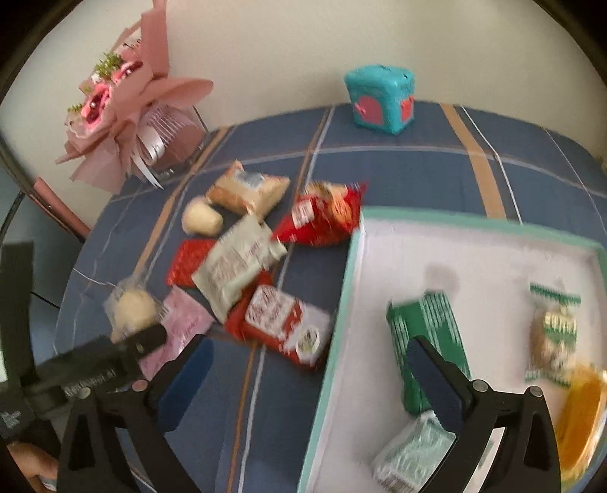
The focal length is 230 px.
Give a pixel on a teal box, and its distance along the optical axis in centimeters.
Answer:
[379,99], 22.3 centimeters

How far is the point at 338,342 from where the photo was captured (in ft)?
0.45

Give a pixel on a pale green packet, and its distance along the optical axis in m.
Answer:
[414, 451], 0.092 m

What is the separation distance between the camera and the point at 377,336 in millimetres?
156

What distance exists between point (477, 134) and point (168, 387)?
0.41 meters

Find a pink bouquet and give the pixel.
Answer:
[125,114]

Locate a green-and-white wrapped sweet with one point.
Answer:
(554, 334)

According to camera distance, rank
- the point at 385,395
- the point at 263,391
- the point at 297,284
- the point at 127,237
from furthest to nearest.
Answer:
1. the point at 127,237
2. the point at 297,284
3. the point at 263,391
4. the point at 385,395

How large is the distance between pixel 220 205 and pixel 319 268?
0.16 meters

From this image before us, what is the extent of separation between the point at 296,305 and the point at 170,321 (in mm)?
113

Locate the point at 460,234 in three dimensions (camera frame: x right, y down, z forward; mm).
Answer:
(135, -28, 172)

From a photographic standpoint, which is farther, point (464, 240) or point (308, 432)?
point (464, 240)

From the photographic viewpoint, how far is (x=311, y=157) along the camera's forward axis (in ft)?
0.88

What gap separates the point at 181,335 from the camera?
0.17 meters

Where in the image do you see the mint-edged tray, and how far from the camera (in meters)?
(379, 278), 0.176 meters

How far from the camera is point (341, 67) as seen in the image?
0.921 ft

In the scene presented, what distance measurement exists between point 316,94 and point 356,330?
393mm

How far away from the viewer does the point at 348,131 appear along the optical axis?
284 millimetres

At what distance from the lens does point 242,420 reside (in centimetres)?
15.0

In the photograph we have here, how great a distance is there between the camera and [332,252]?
0.656 feet

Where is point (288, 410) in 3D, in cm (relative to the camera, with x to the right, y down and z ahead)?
(-1.4, 10.6, 14.8)

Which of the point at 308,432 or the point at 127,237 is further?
the point at 127,237
